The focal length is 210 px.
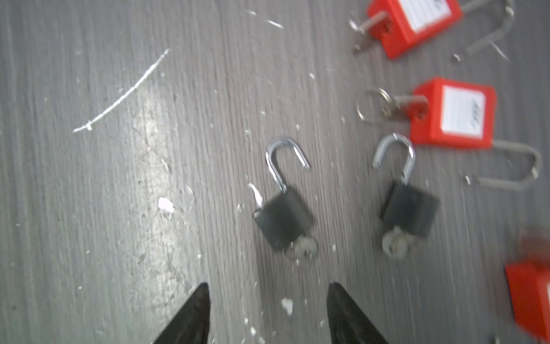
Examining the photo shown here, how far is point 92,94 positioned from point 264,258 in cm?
15.4

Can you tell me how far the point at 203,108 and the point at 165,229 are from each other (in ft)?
0.263

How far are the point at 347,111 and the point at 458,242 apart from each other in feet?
0.415

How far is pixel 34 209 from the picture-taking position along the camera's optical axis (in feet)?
0.438

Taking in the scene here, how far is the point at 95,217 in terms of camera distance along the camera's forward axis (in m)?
0.137

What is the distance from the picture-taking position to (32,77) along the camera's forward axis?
0.134m

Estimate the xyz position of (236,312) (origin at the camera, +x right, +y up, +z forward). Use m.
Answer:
(-0.027, -0.090, 0.146)

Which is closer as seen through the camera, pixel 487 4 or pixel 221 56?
pixel 221 56

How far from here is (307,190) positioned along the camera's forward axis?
0.152 metres

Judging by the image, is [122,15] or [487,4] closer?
[122,15]

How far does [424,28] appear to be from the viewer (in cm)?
13.9

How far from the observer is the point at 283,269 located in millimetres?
149

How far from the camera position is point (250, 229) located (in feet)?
0.484

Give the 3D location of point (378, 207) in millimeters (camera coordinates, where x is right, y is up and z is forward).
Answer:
(75, -24, 157)

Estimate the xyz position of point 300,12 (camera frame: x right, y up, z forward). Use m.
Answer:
(0.018, 0.107, 0.152)

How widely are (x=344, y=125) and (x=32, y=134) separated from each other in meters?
0.208

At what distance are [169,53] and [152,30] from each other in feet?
0.060

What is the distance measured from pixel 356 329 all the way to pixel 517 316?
194mm

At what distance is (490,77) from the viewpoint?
0.167 m

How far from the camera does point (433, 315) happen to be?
0.529 ft
